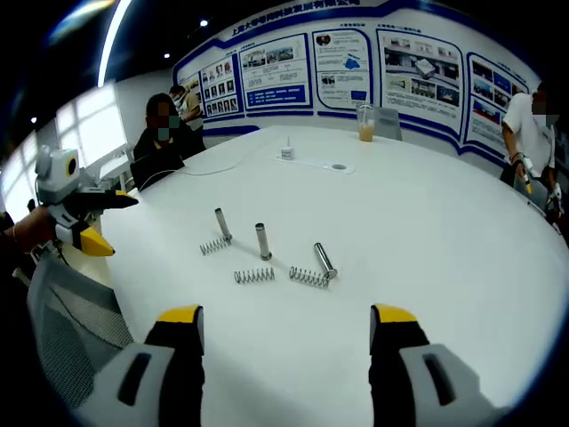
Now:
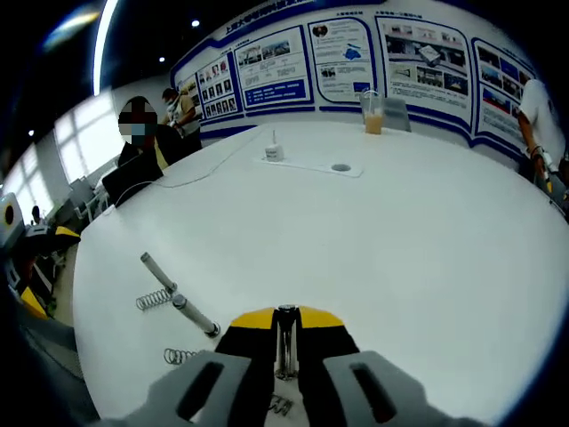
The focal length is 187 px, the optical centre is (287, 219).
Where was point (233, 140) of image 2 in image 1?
[248, 140]
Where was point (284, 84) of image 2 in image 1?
[286, 88]
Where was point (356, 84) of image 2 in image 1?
[353, 93]
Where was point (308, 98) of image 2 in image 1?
[307, 103]
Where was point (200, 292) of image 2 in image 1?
[254, 237]
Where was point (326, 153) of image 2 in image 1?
[328, 156]
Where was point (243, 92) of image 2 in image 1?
[245, 94]
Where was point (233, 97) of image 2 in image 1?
[235, 97]
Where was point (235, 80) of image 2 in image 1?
[238, 81]
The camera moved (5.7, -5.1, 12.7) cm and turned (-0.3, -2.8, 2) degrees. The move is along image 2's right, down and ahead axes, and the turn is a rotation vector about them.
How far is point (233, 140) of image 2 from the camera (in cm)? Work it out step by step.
In image 1: (248, 140)
Lens distortion: too large to triangulate
Depth ≈ 78.0 cm
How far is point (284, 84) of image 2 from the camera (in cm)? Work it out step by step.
In image 1: (286, 88)
Lens distortion: too large to triangulate
Depth ≈ 191.5 cm
